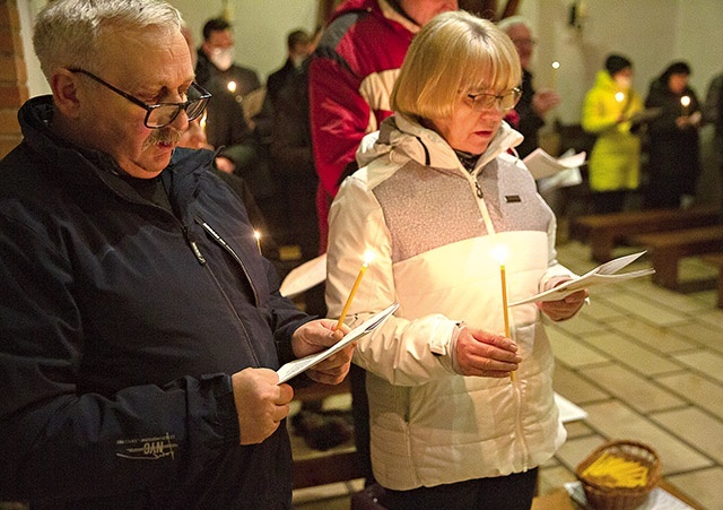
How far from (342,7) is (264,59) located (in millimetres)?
3710

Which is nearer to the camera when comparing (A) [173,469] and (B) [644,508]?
(A) [173,469]

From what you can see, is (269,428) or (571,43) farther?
(571,43)

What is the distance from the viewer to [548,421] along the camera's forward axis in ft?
5.61

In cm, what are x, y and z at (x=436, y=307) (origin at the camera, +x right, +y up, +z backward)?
(17, -12, -158)

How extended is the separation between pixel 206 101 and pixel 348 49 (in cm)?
93

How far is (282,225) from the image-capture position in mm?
3707

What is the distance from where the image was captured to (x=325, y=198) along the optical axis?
85.8 inches

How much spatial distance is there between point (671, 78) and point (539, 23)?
1.24 meters

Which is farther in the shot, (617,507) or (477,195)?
(617,507)

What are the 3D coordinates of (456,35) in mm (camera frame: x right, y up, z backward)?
(206, 473, -1527)

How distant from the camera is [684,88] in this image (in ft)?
19.4

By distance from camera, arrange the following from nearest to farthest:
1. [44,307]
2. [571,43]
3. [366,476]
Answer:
[44,307] → [366,476] → [571,43]

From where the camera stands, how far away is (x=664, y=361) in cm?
383

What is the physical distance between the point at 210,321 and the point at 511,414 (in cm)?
81

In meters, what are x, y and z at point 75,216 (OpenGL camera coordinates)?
(-0.44, 0.06, -1.09)

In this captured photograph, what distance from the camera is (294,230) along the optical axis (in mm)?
3373

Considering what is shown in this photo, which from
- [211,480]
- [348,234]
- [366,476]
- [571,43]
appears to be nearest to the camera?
[211,480]

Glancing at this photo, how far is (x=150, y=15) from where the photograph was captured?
1121 millimetres

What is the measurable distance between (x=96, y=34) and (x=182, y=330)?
1.57ft

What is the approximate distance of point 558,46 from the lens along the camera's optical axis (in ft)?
20.8

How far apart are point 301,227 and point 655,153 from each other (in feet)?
13.9

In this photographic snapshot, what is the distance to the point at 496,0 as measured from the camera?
2.48m
